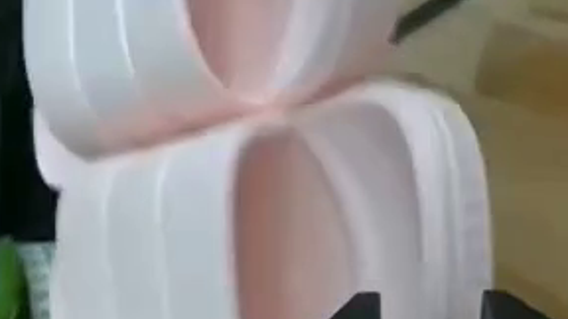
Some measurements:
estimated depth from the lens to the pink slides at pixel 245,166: 16.4 cm.
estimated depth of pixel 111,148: 20.0 cm.
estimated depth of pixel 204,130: 18.0 cm.
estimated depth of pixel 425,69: 37.0 cm.
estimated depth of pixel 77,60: 19.8 cm.
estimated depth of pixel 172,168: 17.4 cm.
